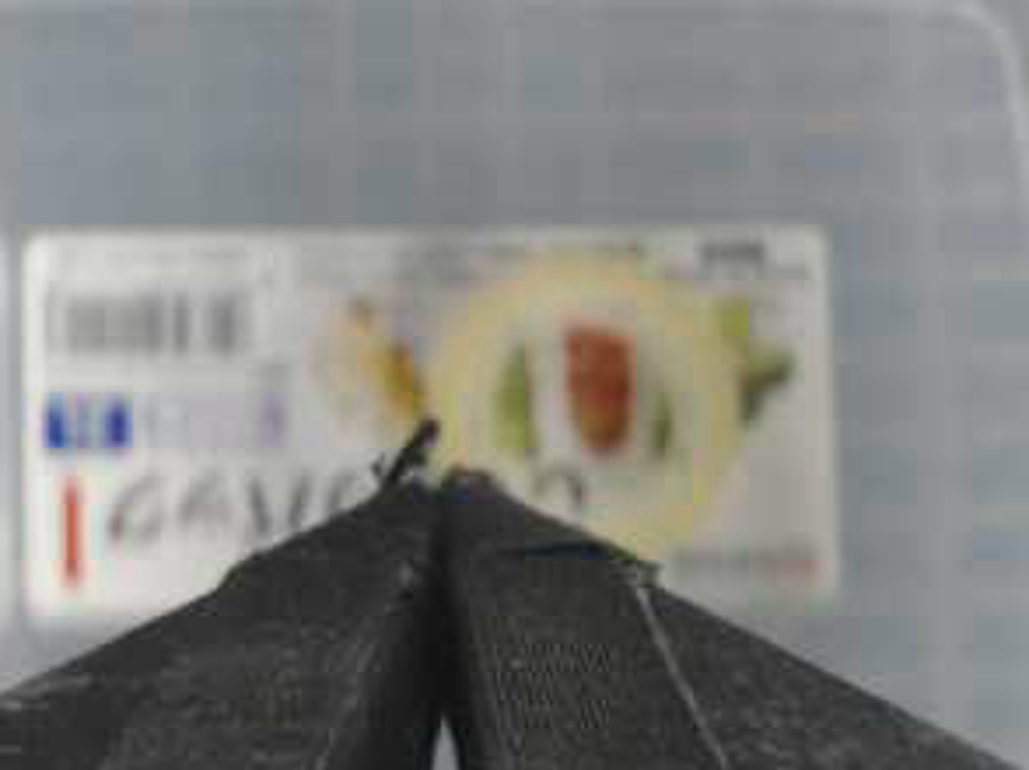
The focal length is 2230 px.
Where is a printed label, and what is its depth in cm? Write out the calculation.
Position in the image: (225, 379)
Endpoints: (27, 427), (831, 408)
Apparent size = √((831 − 27)² + (427 − 408)²) = 804 px
Real size ≈ 11.2 cm
Depth = focal length × real size / apparent size = 2230 × 11.2 / 804 = 31.1 cm
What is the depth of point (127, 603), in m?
0.31
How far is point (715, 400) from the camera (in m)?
0.31
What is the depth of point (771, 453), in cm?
31.1
